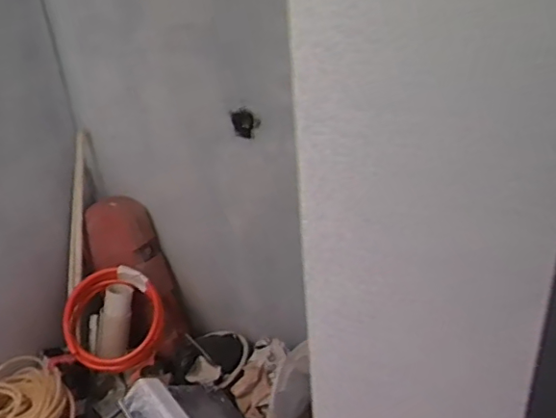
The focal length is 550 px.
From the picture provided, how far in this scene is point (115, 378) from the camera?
5.082 feet

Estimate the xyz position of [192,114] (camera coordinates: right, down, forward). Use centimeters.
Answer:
(-21.2, -23.6, 136.0)

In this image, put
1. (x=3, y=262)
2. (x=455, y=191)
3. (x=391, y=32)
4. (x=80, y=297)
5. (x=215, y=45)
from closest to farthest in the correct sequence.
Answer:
(x=391, y=32)
(x=455, y=191)
(x=215, y=45)
(x=3, y=262)
(x=80, y=297)

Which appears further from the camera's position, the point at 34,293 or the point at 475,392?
the point at 34,293

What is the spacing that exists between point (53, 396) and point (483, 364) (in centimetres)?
134.2

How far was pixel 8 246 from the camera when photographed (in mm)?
1442

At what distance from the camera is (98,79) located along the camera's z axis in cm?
151.1

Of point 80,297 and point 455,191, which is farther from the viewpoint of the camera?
point 80,297

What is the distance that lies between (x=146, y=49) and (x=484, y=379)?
1.248 metres

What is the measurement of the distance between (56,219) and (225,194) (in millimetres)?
513

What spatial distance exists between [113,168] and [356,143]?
57.14 inches

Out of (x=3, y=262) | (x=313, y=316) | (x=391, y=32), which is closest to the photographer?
(x=391, y=32)

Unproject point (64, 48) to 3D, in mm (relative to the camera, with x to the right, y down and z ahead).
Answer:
(-591, -444, 1517)

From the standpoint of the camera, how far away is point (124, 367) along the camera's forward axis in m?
1.510

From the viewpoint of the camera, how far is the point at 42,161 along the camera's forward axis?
1.506m

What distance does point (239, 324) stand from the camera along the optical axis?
166.5 cm

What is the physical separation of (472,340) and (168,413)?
41.19 inches

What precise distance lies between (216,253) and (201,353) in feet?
0.933

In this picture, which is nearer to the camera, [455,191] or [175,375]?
[455,191]

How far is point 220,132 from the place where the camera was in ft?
4.421

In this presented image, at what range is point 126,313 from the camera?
156.3 cm

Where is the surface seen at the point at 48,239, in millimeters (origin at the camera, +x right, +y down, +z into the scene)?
(-650, 86, 1550)

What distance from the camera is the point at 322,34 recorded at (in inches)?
9.92
